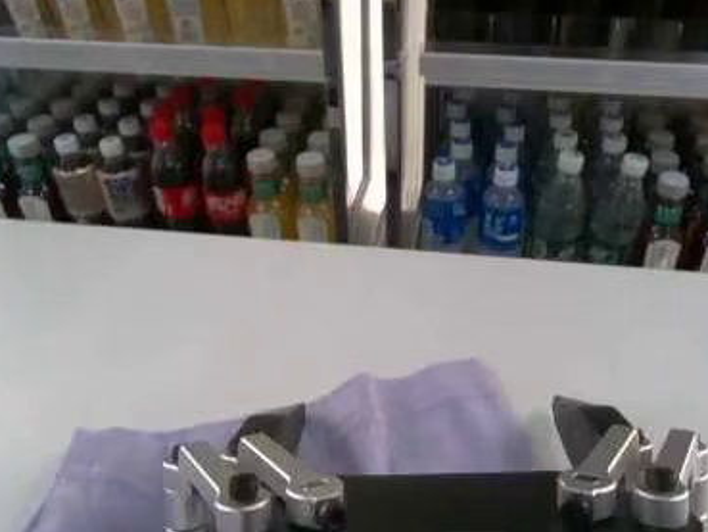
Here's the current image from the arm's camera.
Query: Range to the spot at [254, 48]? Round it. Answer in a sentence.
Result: I'd estimate 31 in.
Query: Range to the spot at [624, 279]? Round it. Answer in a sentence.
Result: I'd estimate 11 in.
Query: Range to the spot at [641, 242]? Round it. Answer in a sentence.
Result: I'd estimate 33 in.
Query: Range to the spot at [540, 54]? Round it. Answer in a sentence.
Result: I'd estimate 29 in.
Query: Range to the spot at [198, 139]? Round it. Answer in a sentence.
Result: I'd estimate 37 in.
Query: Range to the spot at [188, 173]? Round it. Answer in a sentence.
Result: I'd estimate 37 in.
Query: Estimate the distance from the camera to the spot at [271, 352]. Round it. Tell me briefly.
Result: 10 in or so.
